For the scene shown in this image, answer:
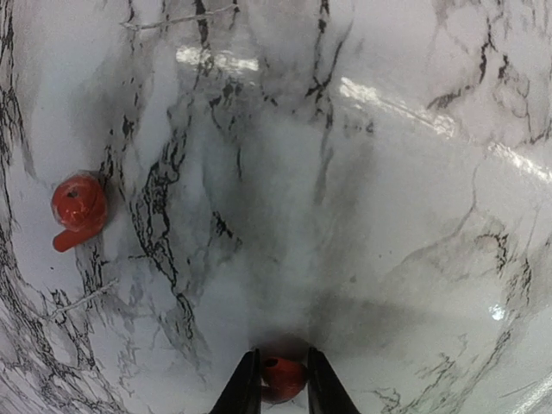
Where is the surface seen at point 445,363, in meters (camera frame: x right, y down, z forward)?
(0.066, 0.061, 0.094)

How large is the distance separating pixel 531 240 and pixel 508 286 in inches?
0.73

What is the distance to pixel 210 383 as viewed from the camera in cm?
10.5

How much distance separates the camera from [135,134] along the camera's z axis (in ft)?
0.217

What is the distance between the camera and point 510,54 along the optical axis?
0.051 m

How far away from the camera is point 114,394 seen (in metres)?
0.122

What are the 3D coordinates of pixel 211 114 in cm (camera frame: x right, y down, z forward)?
(-1.6, -2.3, 6.3)

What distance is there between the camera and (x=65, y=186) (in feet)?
0.205

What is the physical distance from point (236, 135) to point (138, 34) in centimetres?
3.6

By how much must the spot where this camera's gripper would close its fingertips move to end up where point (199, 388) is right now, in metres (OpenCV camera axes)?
(-0.036, 0.023, 0.014)

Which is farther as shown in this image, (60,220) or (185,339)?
(185,339)

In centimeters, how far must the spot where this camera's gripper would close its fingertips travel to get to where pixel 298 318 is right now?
2.2

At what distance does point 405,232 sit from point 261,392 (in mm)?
70

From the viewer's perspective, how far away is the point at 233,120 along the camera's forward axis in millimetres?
64

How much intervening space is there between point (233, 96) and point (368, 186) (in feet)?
0.125

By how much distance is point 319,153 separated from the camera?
0.066 metres

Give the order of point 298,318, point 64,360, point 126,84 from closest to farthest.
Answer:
point 126,84 < point 298,318 < point 64,360

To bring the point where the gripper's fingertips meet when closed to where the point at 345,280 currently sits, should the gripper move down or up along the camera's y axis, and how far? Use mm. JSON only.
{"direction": "up", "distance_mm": 34}

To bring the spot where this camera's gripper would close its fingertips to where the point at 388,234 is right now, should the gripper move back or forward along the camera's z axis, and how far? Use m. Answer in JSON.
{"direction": "back", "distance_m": 0.020}

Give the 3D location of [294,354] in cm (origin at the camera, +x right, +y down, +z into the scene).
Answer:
(0.5, 4.9, 9.3)

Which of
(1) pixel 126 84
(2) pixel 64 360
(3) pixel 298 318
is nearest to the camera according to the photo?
(1) pixel 126 84

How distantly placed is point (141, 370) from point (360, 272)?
10.4cm

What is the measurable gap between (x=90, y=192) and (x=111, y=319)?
5.8 cm

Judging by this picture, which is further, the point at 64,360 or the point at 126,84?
the point at 64,360

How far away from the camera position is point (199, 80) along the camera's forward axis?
6.0 centimetres

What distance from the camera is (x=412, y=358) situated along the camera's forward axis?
0.092 metres
